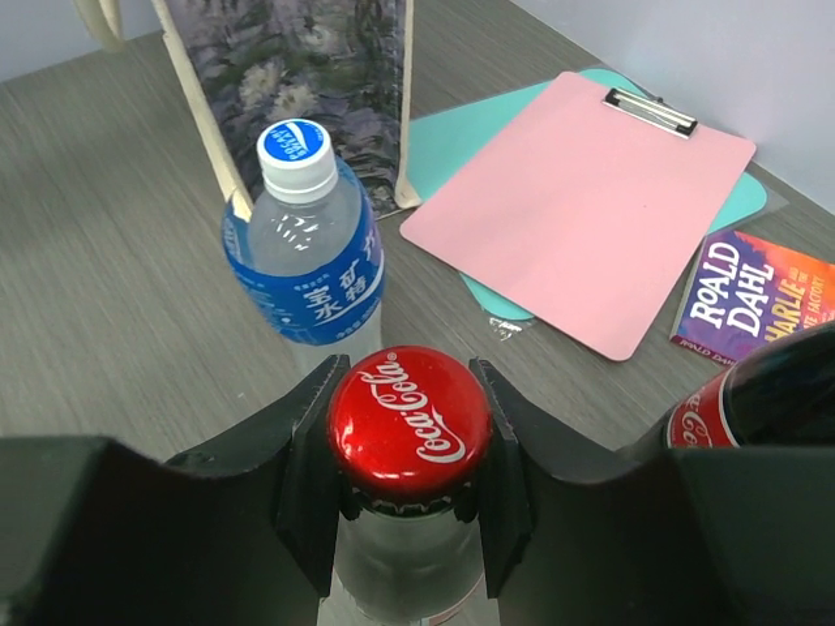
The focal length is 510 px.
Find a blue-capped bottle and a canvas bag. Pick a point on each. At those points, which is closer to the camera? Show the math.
Blue-capped bottle: pixel (308, 264), depth ≈ 22.5 cm
Canvas bag: pixel (256, 64), depth ≈ 31.3 cm
Compare the depths: 22.5 < 31.3
Answer: blue-capped bottle
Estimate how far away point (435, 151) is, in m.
0.500
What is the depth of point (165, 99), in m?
0.530
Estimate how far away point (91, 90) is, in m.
0.536
